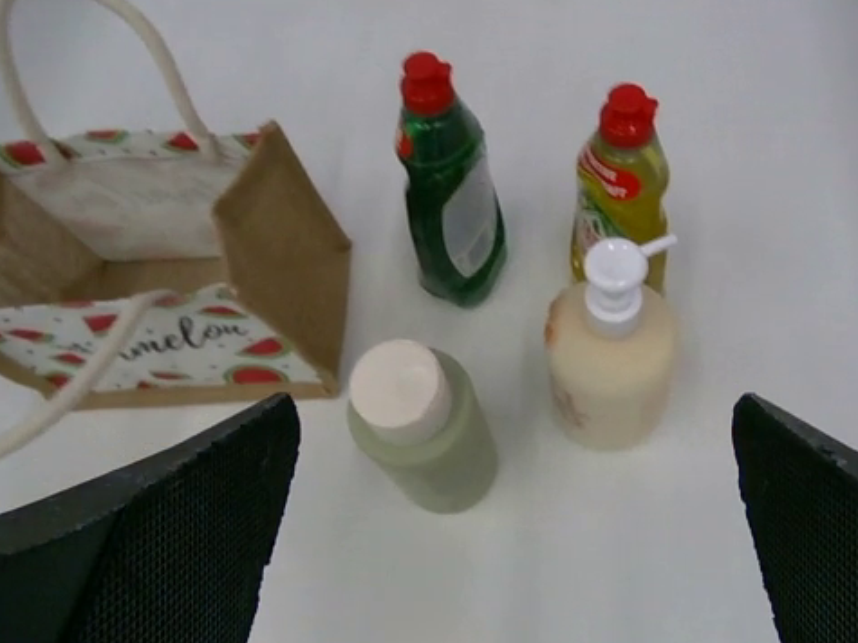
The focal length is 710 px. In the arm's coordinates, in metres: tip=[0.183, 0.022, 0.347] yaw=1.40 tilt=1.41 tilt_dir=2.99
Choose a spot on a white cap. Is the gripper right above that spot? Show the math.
White cap: pixel (398, 387)
Spot straight below the gripper: (565, 615)
Offset right in the image ≈ -0.076 m
Offset up in the image ≈ 0.085 m
Image right, in the arm's axes = (cos(yaw), sin(yaw)) = (cos(1.40), sin(1.40)) = (0.170, 0.985)
Image up, in the arm's axes = (-sin(yaw), cos(yaw)) = (-0.985, 0.170)
Move = offset right × image right + offset up × image up = -0.076 × (0.170, 0.985) + 0.085 × (-0.985, 0.170) = (-0.097, -0.060) m
Goal = tip + move = (0.183, 0.022) + (-0.097, -0.060) = (0.086, -0.038) m
Length of the move = √((-0.097)² + (-0.060)²) = 0.114 m
Lined up (within 0.02 m)? 0.114 ≥ 0.02, so no
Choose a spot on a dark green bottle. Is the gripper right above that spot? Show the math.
Dark green bottle: pixel (450, 197)
Spot straight below the gripper: (565, 615)
Offset right in the image ≈ -0.062 m
Offset up in the image ≈ 0.225 m
Image right, in the arm's axes = (cos(yaw), sin(yaw)) = (cos(1.40), sin(1.40)) = (0.170, 0.985)
Image up, in the arm's axes = (-sin(yaw), cos(yaw)) = (-0.985, 0.170)
Move = offset right × image right + offset up × image up = -0.062 × (0.170, 0.985) + 0.225 × (-0.985, 0.170) = (-0.232, -0.023) m
Goal = tip + move = (0.183, 0.022) + (-0.232, -0.023) = (-0.049, -0.001) m
Length of the move = √((-0.232)² + (-0.023)²) = 0.233 m
Lined up (within 0.02 m)? 0.233 ≥ 0.02, so no
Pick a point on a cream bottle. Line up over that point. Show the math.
Cream bottle: pixel (611, 329)
Spot straight below the gripper: (565, 615)
Offset right in the image ≈ 0.031 m
Offset up in the image ≈ 0.118 m
Image right, in the arm's axes = (cos(yaw), sin(yaw)) = (cos(1.40), sin(1.40)) = (0.170, 0.985)
Image up, in the arm's axes = (-sin(yaw), cos(yaw)) = (-0.985, 0.170)
Move = offset right × image right + offset up × image up = 0.031 × (0.170, 0.985) + 0.118 × (-0.985, 0.170) = (-0.111, 0.051) m
Goal = tip + move = (0.183, 0.022) + (-0.111, 0.051) = (0.072, 0.073) m
Length of the move = √((-0.111)² + 0.051²) = 0.122 m
Lined up already (within 0.02 m)? 0.122 ≥ 0.02, so no
